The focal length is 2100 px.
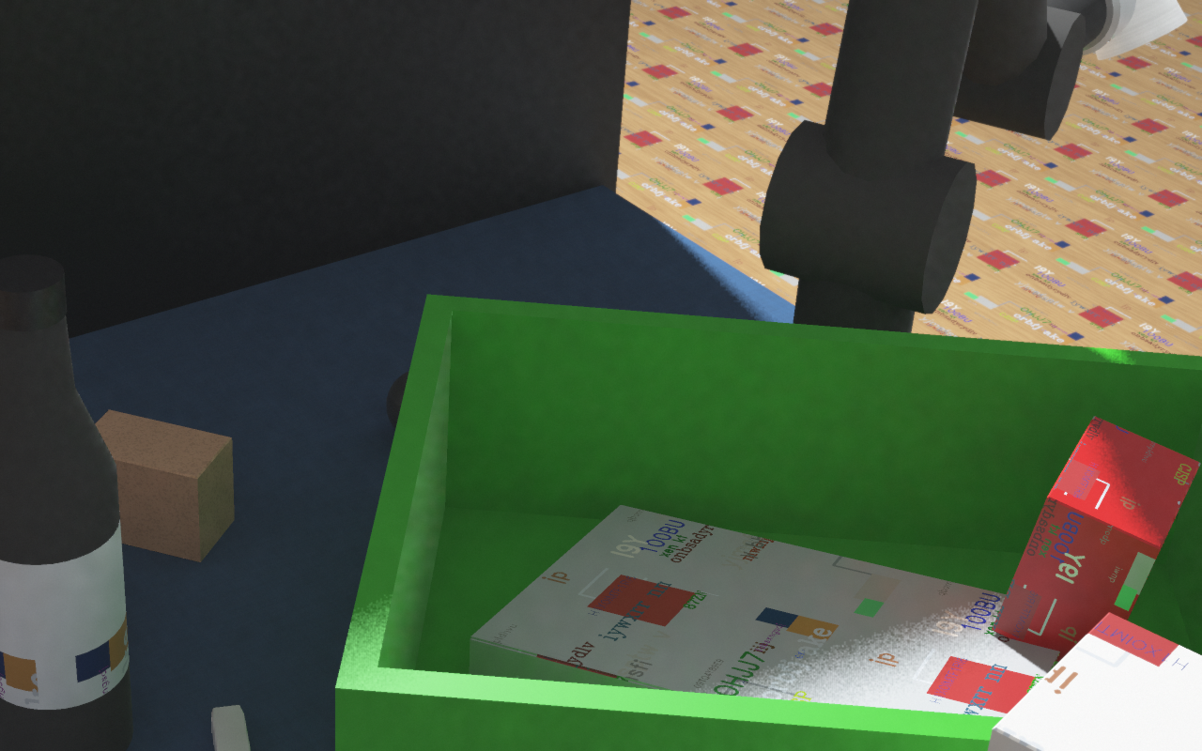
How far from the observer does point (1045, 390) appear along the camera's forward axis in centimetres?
103.0

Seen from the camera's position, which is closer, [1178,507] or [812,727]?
[812,727]

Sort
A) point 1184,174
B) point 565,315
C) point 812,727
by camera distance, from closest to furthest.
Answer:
point 812,727
point 565,315
point 1184,174

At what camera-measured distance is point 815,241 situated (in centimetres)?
106.6

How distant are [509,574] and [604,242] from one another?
0.366 meters

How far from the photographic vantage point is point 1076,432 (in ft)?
3.418

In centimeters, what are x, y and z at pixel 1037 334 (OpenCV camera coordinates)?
(66.6, -6.2, 320.5)

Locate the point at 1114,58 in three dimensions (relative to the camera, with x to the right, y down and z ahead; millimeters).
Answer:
(1023, -632, 4182)

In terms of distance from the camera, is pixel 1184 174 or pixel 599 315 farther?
pixel 1184 174

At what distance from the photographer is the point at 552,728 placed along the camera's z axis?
2.565 ft

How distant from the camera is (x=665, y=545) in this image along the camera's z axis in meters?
1.012

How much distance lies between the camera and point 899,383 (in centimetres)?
103.1

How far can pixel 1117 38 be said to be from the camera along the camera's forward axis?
1526 mm

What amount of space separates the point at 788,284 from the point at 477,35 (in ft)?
6.663

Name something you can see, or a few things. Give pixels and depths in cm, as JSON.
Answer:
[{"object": "box", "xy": [1095, 537], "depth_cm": 89.5}]

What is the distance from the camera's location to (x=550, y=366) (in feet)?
3.395

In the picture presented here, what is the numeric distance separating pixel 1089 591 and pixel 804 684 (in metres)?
0.132

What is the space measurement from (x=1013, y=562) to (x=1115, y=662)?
38.0cm
